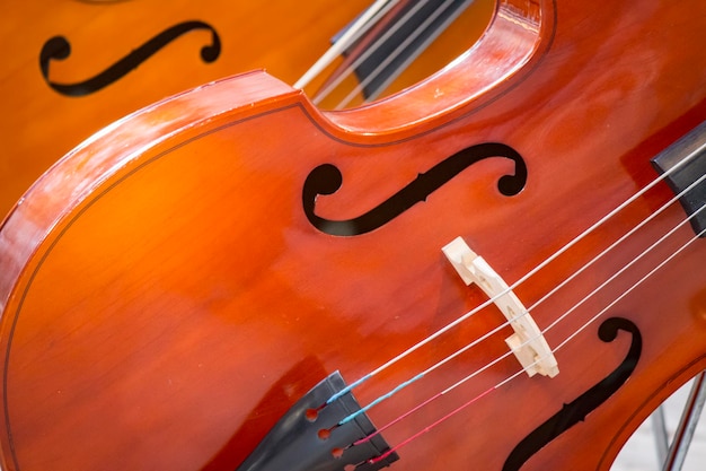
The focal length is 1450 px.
Q1. I want to know how far the point at (159, 286) is from the cello string seen at (513, 285).
a: 0.092 meters
b: 0.216 meters
c: 0.141 meters
A1. b

Q2. Give the range difference of the point at (547, 314) relative to the point at (194, 129).
a: 0.213 meters
b: 0.118 meters
A2. b

Q3. Quick check: how far is the point at (194, 129) from the point at (239, 153)?
a: 0.032 meters
b: 0.019 meters
A3. a

Q4. Does the gap between the lens and the cello string seen at (513, 285) exceed 2 meters?
a: No
b: Yes
A4. a

Q5. How far into the scene is the point at (159, 286), counting from the camera?
a: 1.632 meters
b: 6.856 meters
c: 0.796 meters
d: 3.345 meters
A5. c

Q6. Tell me the distance from the viewpoint to the point at (239, 153).
a: 1.717 meters
b: 0.798 meters
A6. b

